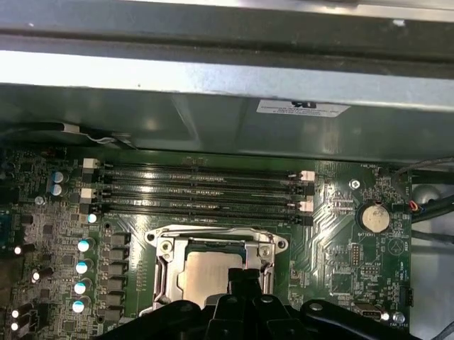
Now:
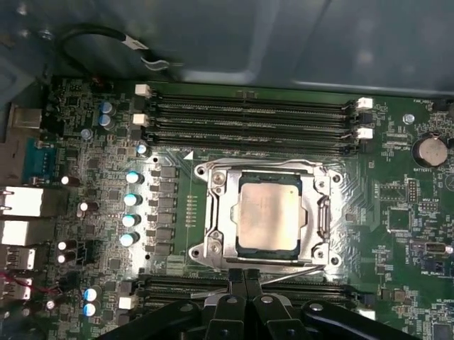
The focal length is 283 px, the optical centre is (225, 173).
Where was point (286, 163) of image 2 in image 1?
[233, 231]
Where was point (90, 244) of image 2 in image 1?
[45, 308]
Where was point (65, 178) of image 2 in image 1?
[18, 249]
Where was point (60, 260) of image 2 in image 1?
[13, 327]
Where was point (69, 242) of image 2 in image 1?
[24, 307]
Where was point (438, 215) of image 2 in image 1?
[379, 279]
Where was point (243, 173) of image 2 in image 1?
[190, 242]
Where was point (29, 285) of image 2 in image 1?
out of view
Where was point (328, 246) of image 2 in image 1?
hidden
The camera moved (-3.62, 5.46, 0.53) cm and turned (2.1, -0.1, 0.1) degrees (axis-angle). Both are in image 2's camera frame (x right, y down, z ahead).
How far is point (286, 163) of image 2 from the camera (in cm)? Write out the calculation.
In image 1: (233, 231)
Lens distortion: small
Corrected for the turn = (233, 231) rotated by (-2.1, 0.1, -0.1) degrees = (234, 242)
Disparity in y = 242 - 163 = 79 px
Pixels from centre = 242 - 173 = 69 px
Depth = (focal length · move down - pixels from centre · move ahead) / disparity = (283 · 5.46 - 69 · 0.53) / 79 = (1545.18 - 36.57) / 79 = 1508.61 / 79 = 19.1 cm
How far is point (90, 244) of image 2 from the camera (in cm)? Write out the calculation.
In image 1: (45, 308)
Lens distortion: small
Corrected for the turn = (45, 308) rotated by (-2.1, 0.1, -0.1) degrees = (43, 321)
Disparity in y = 321 - 244 = 77 px
Pixels from centre = 321 - 173 = 148 px
Depth = (focal length · move down - pixels from centre · move ahead) / disparity = (283 · 5.46 - 148 · 0.53) / 77 = (1545.18 - 78.44) / 77 = 1466.74 / 77 = 19.0 cm
